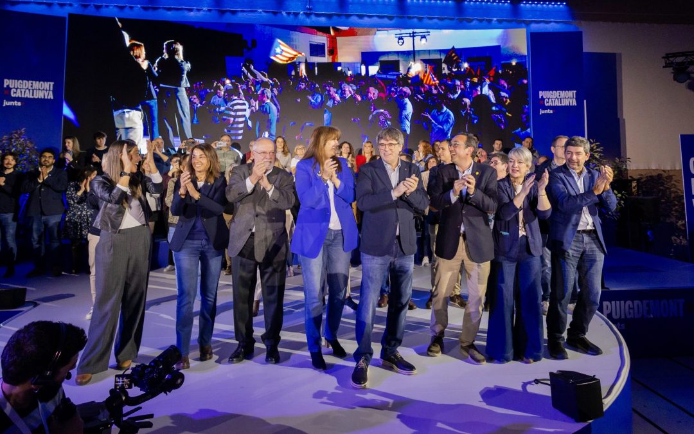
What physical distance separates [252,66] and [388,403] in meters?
8.67

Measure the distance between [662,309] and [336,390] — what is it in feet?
12.3

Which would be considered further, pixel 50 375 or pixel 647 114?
pixel 647 114

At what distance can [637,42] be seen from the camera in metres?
11.7

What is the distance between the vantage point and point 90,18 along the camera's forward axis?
380 inches

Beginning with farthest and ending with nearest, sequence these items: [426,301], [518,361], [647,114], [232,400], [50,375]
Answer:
[647,114] → [426,301] → [518,361] → [232,400] → [50,375]

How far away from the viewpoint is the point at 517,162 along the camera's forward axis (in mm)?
3635

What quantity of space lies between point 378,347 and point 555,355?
1.29m

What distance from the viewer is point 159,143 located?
8406 mm

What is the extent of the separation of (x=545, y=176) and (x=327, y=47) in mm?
7988

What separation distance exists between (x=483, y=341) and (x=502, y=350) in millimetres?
497

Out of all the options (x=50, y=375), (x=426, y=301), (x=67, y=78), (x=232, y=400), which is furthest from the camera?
(x=67, y=78)

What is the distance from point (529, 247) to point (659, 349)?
2.71 metres

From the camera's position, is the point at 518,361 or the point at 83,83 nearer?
the point at 518,361

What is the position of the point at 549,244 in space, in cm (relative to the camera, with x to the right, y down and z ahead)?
(155, 21, 393)

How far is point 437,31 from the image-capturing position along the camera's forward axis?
10.8m

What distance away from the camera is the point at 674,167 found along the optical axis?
38.4 feet

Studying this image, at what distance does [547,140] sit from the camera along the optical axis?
35.3 feet

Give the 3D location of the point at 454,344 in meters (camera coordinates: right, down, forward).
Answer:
(0.84, 1.00, 4.03)

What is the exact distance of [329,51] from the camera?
10.6 metres

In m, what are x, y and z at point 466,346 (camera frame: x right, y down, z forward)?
(0.87, 0.95, 3.75)

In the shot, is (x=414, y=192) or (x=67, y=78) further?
(x=67, y=78)

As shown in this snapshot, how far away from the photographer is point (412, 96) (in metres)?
10.7
